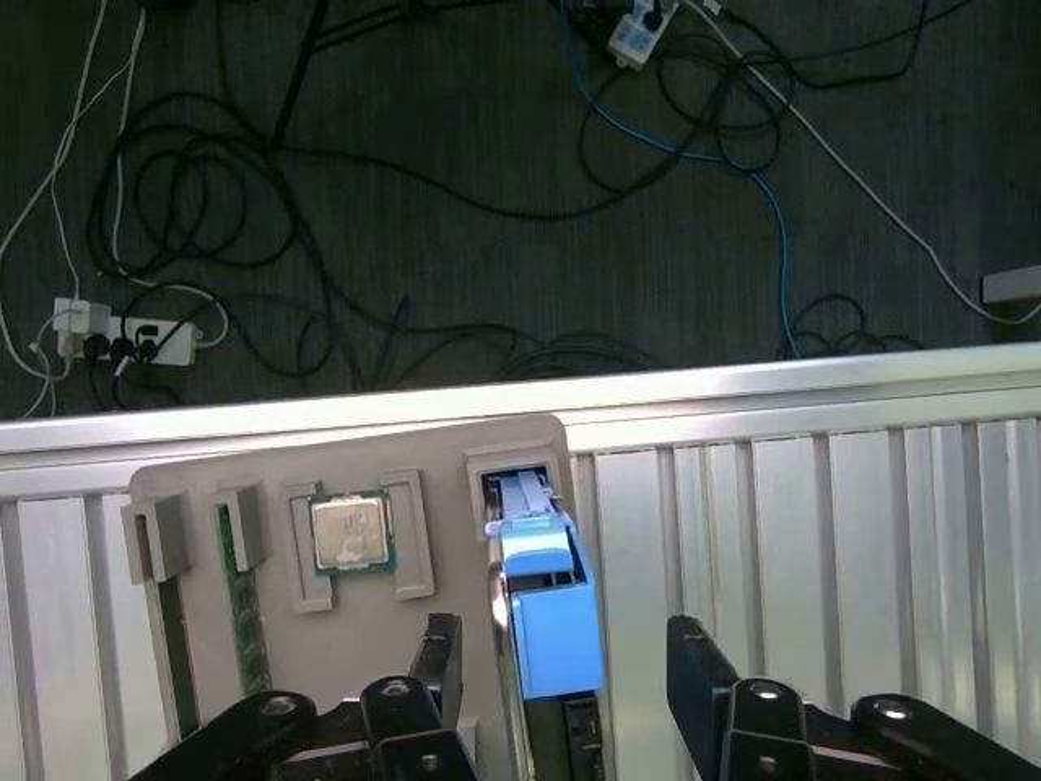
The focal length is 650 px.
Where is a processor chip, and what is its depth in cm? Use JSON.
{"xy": [348, 524], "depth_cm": 29.2}
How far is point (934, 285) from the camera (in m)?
1.174
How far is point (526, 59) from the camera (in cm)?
112.7
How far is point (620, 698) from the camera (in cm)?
31.9
